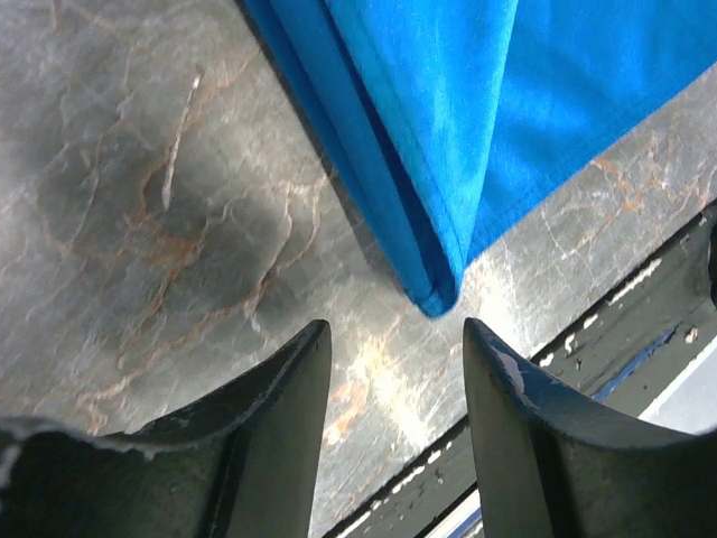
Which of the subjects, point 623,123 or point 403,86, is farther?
point 623,123

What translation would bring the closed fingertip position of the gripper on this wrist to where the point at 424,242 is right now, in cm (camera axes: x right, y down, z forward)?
(0.9, -2.7, 0.2)

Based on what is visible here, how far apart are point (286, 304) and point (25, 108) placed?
0.263ft

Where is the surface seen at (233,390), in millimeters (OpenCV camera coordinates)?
(-23, 23, 93)

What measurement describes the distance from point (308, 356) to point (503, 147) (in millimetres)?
107

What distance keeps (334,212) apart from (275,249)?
0.021 metres

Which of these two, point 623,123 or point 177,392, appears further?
point 623,123

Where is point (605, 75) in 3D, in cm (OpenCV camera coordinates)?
(9.8, -7.7, 18.4)

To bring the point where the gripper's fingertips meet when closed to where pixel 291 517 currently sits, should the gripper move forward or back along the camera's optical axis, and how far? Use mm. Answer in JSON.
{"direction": "back", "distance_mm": 53}

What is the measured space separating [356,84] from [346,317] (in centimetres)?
7.7

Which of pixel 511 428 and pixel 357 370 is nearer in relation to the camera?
pixel 511 428

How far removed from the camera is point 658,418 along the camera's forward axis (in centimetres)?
32.7

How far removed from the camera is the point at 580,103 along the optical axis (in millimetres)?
181

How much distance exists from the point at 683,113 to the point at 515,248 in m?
0.120

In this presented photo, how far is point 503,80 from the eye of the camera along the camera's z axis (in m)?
0.160

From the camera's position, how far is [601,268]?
23.3 cm

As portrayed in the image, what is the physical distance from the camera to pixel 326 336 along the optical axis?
13.8 cm

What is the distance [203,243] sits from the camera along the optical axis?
0.443ft

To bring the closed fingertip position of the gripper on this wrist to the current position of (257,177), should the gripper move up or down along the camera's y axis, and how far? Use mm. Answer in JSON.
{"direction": "up", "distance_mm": 44}

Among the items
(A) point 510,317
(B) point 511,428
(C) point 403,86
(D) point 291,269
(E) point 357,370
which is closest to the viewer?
(B) point 511,428

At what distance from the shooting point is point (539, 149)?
17.7cm

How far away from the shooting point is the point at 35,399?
5.05 inches

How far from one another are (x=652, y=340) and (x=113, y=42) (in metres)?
0.308

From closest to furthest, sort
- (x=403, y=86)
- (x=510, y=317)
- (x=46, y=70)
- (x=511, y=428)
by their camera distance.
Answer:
(x=511, y=428) < (x=46, y=70) < (x=403, y=86) < (x=510, y=317)

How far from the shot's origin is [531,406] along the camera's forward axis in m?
0.079

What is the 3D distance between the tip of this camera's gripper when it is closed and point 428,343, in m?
0.046

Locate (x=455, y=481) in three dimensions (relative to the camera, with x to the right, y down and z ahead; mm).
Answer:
(47, 103, 231)
